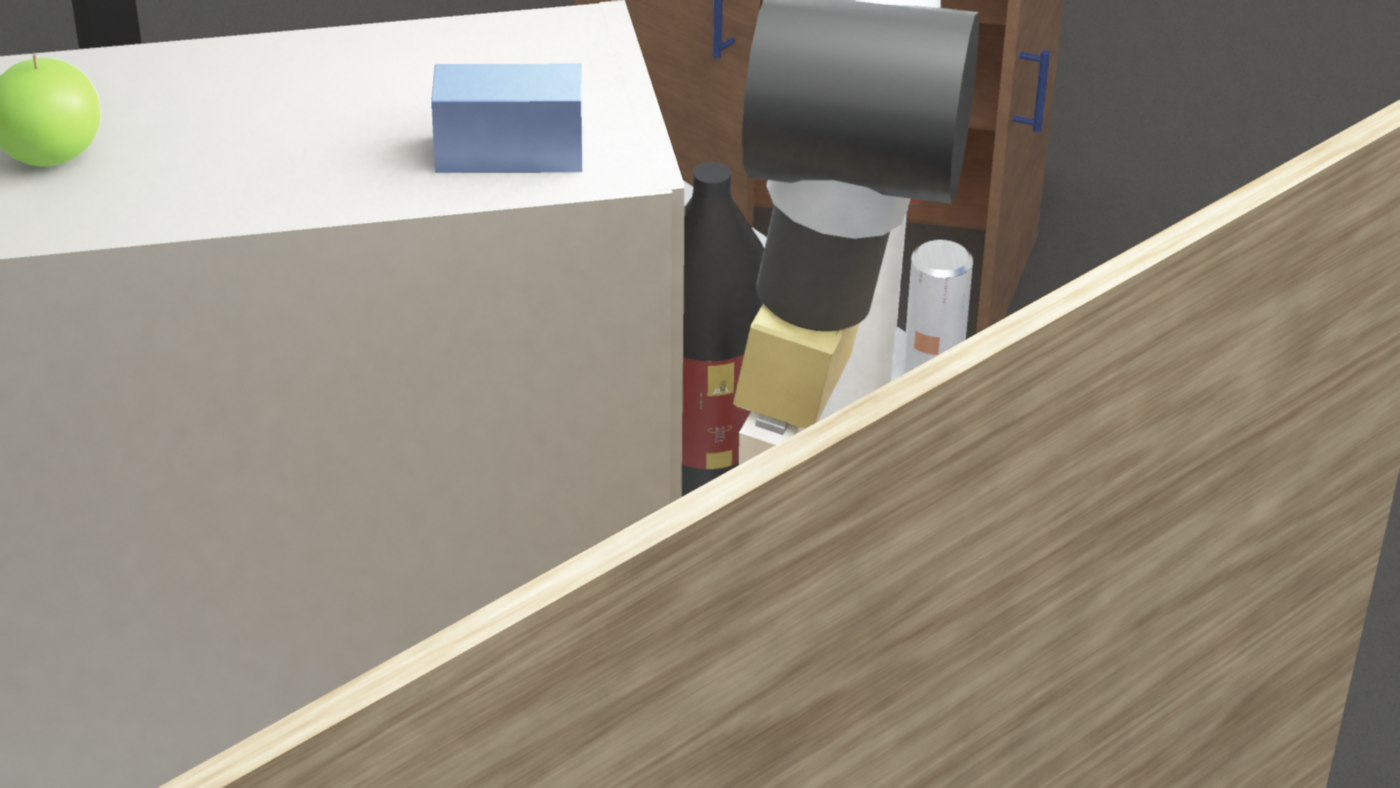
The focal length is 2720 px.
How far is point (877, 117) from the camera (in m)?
1.49
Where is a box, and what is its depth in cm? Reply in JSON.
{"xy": [507, 118], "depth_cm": 172.3}
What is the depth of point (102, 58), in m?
1.85
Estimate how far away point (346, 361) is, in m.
1.77
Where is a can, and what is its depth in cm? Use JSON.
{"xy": [937, 301], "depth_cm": 235.8}
